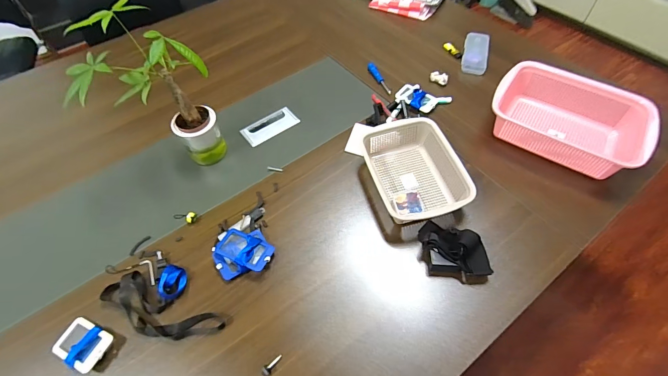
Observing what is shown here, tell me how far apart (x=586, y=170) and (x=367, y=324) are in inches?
23.92

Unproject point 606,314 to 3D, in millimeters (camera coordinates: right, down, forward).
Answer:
(981, 455, 1250)

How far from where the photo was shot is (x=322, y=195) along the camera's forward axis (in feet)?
2.706

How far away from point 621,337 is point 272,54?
60.58 inches

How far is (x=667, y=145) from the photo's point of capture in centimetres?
83.1

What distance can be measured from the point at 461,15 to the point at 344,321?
1119 millimetres

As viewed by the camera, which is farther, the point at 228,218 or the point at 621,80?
the point at 621,80

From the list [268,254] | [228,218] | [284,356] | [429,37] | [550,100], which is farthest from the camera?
[429,37]

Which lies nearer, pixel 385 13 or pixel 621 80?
pixel 385 13

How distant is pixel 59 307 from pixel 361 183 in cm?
68.4

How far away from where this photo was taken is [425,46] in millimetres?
1111

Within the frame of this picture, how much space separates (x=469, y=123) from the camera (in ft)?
3.010

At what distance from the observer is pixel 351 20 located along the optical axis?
1.210m

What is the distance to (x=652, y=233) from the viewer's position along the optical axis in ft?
4.378

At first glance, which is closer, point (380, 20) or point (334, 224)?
point (334, 224)

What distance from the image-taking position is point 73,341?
2.101 ft

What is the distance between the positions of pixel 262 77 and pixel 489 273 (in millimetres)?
832

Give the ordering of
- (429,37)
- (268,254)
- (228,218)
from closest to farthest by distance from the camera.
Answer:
(268,254), (228,218), (429,37)

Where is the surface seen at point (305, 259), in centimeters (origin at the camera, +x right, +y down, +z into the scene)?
(-6.1, 15.3, 73.4)

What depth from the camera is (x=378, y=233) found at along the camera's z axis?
2.522 ft

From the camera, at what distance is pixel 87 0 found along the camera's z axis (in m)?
1.375

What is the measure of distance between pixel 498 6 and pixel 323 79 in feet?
6.555

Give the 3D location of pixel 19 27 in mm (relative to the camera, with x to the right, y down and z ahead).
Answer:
(-1555, -792, 1711)
